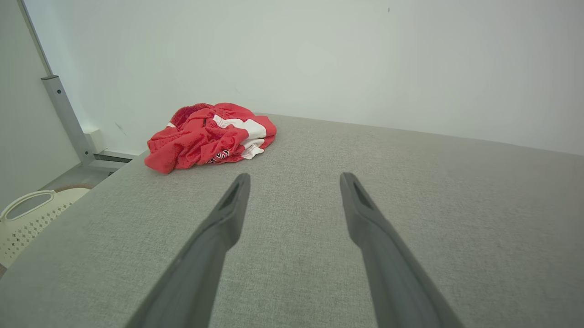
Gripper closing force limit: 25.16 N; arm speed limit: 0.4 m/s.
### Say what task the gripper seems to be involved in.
It seems to be handling laundry, perhaps picking up or folding a garment.

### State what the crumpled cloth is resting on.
The crumpled cloth is on a flat grey surface.

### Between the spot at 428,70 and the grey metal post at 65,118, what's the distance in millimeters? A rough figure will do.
They're about 1133 millimetres apart.

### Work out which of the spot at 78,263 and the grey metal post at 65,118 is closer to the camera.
That's the spot at 78,263.

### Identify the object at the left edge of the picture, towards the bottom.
It is a cream-coloured basket with holes in its side and a handle opening.

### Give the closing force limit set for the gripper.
The gripper's closing force limit is 25.16 N.

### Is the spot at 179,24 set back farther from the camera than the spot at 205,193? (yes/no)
Yes.

